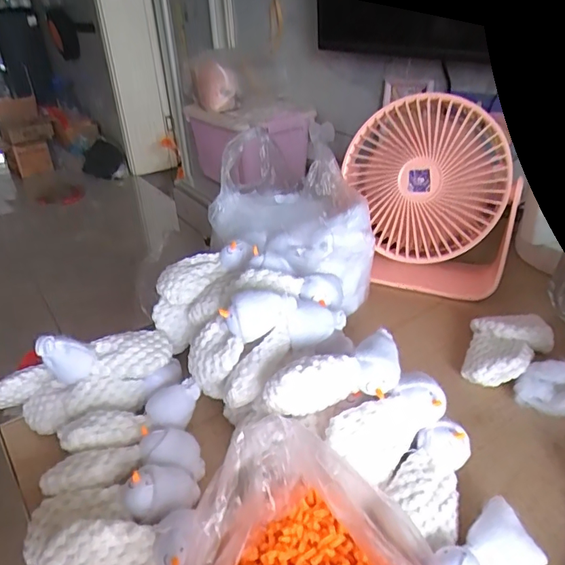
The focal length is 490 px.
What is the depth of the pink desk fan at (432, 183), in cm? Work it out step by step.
Edges: (432, 91), (432, 295)
Actual span ≈ 18.8 cm
Apparent span = 295 - 91 = 204 px
Distance from the camera = focal length * actual span / apparent span = 490 * 18.8 / 204 = 45.2 cm
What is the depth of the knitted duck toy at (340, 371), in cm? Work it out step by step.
Edges: (264, 406), (398, 355)
Actual span ≈ 8.3 cm
Apparent span = sqrt((398 - 264)^2 + (406 - 355)^2) = 143 px
Distance from the camera = focal length * actual span / apparent span = 490 * 8.3 / 143 = 28.4 cm
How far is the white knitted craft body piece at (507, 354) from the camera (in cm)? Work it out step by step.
Edges: (467, 350), (552, 350)
Actual span ≈ 6.7 cm
Apparent span = 552 - 467 = 85 px
Distance from the camera = focal length * actual span / apparent span = 490 * 6.7 / 85 = 38.6 cm
